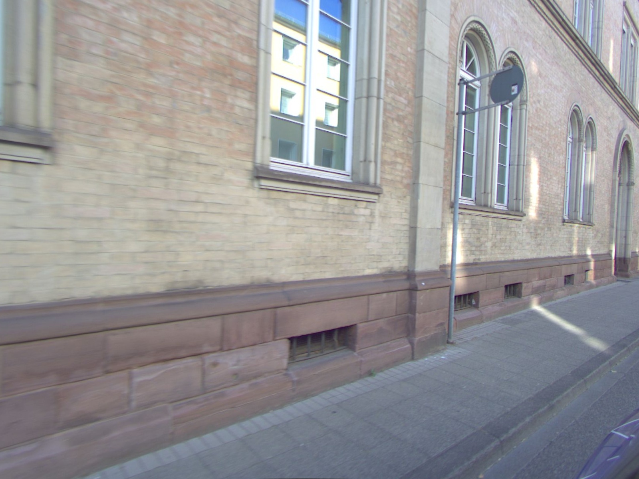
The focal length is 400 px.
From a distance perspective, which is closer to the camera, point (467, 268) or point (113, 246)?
point (113, 246)

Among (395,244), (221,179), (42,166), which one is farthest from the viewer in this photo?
(395,244)

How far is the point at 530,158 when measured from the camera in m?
7.85

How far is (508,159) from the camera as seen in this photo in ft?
25.4

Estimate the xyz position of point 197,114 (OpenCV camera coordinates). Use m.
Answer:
(-0.84, -0.82, 2.68)

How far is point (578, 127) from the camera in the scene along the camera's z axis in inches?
409

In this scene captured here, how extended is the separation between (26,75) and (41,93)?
11 centimetres

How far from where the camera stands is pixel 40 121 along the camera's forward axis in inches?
80.4

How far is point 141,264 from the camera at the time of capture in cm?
245

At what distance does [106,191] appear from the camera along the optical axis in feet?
7.62

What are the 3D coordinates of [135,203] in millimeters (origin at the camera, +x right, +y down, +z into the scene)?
(-1156, -216, 2439)

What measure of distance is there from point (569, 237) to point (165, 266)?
398 inches

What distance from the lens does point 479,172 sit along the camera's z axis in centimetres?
676

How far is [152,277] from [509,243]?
658cm

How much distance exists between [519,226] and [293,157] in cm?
542

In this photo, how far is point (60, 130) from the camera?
213cm

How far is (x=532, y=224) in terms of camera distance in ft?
26.1

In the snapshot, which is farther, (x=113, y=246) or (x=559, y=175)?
(x=559, y=175)

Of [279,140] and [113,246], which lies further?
[279,140]

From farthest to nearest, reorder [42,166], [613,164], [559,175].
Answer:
[613,164] → [559,175] → [42,166]

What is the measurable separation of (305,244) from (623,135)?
1442cm

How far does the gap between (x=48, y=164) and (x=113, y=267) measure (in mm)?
648

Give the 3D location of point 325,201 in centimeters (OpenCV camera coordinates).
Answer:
(5, -33, 357)
